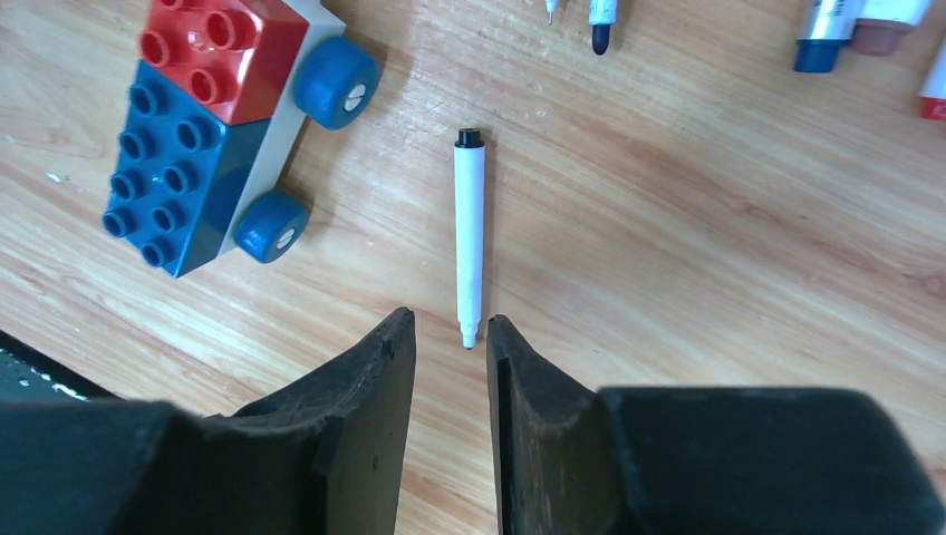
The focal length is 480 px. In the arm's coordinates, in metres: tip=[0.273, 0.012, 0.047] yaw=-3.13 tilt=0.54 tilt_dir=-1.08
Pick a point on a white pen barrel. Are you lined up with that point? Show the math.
White pen barrel: at (467, 155)
Going straight down, the gripper lands at: (473, 284)
Offset right in the image ~ 0.000 m
Offset up in the image ~ 0.047 m
Image right, in the arm's axes = (cos(yaw), sin(yaw)) = (cos(-3.13), sin(-3.13)) = (-1.000, -0.012)
Image up, in the arm's axes = (-sin(yaw), cos(yaw)) = (0.012, -1.000)
Move = offset right * image right + offset up * image up = 0.000 * (-1.000, -0.012) + 0.047 * (0.012, -1.000) = (0.001, -0.047) m
Target = tip + move = (0.273, 0.012) + (0.001, -0.047) = (0.274, -0.035) m
Distance to move = sqrt(0.001**2 + (-0.047)**2) = 0.047 m
Lined up (within 0.02 m)? 0.047 >= 0.02, so no
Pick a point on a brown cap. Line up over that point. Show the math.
Brown cap: at (878, 33)
Going straight down, the gripper lands at: (473, 284)
Offset right in the image ~ 0.101 m
Offset up in the image ~ 0.079 m
Image right, in the arm's axes = (cos(yaw), sin(yaw)) = (cos(-3.13), sin(-3.13)) = (-1.000, -0.012)
Image up, in the arm's axes = (-sin(yaw), cos(yaw)) = (0.012, -1.000)
Move = offset right * image right + offset up * image up = 0.101 * (-1.000, -0.012) + 0.079 * (0.012, -1.000) = (-0.100, -0.080) m
Target = tip + move = (0.273, 0.012) + (-0.100, -0.080) = (0.173, -0.068) m
Distance to move = sqrt((-0.100)**2 + (-0.080)**2) = 0.128 m
Lined up before moving (within 0.02 m)? 0.128 >= 0.02, so no
